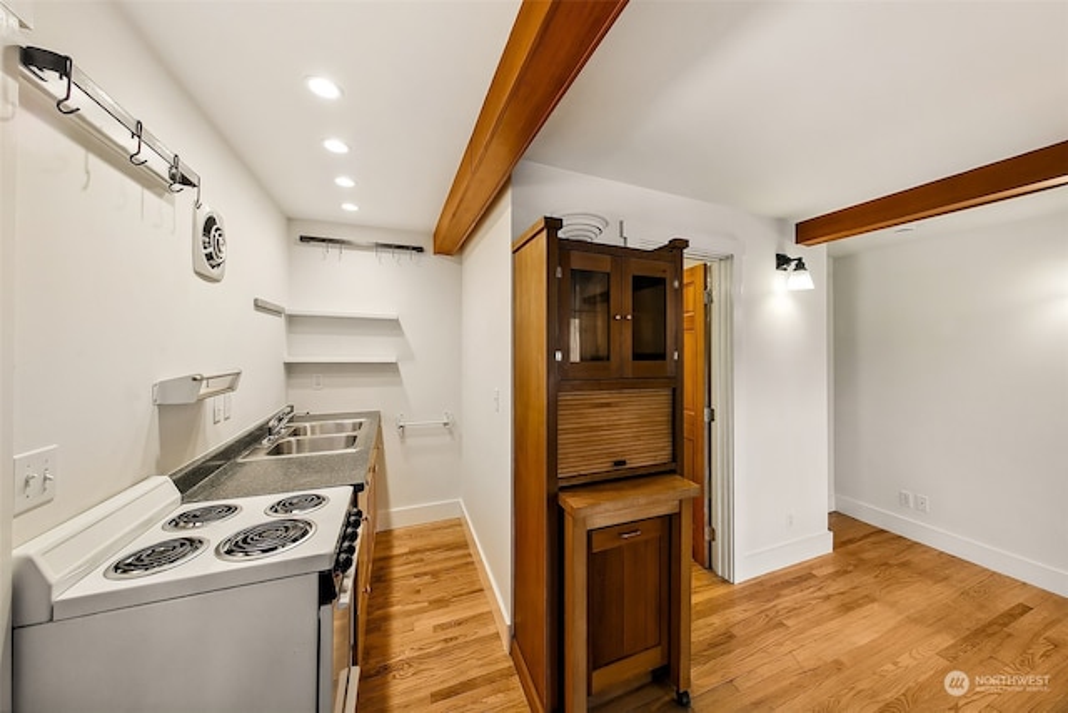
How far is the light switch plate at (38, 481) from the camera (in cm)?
88.1
